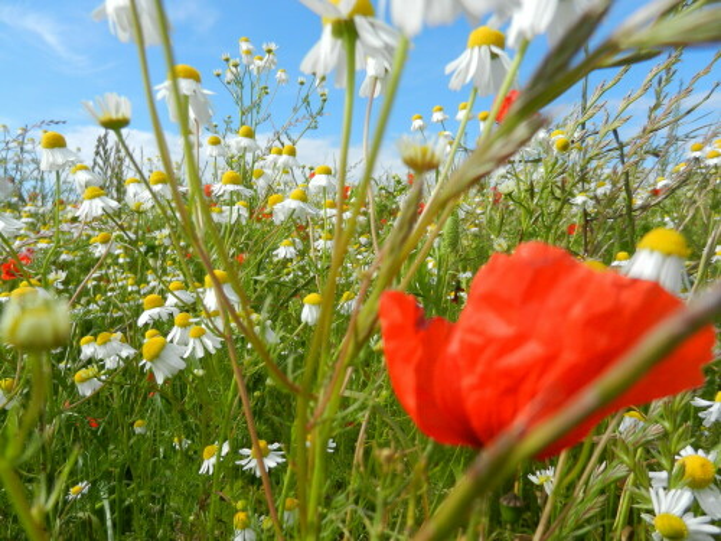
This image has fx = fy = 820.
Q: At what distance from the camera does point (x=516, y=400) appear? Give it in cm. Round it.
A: That's 9cm.
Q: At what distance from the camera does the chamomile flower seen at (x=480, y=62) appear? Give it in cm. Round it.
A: That's 16cm.
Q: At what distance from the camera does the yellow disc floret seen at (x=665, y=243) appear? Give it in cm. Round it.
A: That's 15cm.
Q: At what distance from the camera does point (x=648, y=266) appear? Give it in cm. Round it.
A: That's 15cm.
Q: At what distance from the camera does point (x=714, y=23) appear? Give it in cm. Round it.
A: That's 8cm.
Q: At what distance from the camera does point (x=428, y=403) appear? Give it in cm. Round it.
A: That's 9cm.
